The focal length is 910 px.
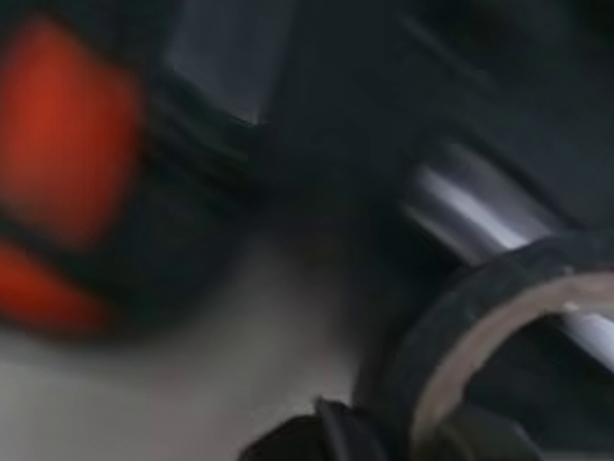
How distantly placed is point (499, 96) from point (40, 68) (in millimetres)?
83

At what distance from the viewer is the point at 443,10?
0.18 m

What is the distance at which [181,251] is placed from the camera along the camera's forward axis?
162 millimetres

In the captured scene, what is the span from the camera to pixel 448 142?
0.552 feet

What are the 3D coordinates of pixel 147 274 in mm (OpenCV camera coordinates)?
(-28, 8, 161)

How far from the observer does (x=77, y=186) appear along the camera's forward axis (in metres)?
0.16

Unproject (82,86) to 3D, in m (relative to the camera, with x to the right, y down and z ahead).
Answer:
(-0.040, -0.025, 0.167)

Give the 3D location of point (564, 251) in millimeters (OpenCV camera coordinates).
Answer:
(26, 2, 90)

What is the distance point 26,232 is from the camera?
0.523 feet

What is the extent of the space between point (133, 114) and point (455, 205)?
59 millimetres

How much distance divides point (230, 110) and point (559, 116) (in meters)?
0.06

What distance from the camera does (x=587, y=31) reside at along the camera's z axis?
17.6 centimetres

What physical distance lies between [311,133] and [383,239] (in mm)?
23

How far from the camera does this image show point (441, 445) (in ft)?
0.27

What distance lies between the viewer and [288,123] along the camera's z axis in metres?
0.17

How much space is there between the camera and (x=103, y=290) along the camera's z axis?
0.522ft
